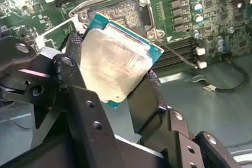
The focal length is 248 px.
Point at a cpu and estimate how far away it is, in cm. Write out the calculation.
Pixel: (116, 65)
Edges: (82, 44), (140, 80)
Size in pixels = sqrt((140 - 82)^2 + (80 - 44)^2) = 68 px
Physical size ≈ 4.2 cm
Distance from the camera = focal length * physical size / size in pixels = 248 * 4.2 / 68 = 15.3 cm
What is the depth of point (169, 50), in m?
0.312
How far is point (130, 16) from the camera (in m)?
0.287
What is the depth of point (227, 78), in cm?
29.5
